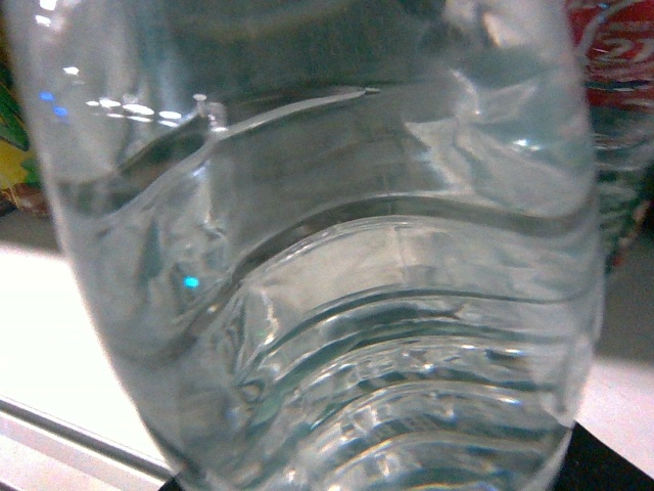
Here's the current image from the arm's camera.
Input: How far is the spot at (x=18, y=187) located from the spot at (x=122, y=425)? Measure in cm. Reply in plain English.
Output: A straight line from the spot at (x=18, y=187) to the spot at (x=122, y=425) would be 23.6 cm long.
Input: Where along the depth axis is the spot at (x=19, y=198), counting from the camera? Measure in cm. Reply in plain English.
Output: Along the camera's viewing axis, the spot at (x=19, y=198) is 33.8 cm out.
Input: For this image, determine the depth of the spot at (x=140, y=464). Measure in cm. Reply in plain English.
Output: The camera is separated from the spot at (x=140, y=464) by 20.6 cm.
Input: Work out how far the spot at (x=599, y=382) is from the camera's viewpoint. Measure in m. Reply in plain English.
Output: The spot at (x=599, y=382) appears at a camera distance of 0.191 m.
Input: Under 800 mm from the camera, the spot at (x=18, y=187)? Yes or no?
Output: Yes.
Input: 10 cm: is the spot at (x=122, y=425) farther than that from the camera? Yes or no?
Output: Yes.
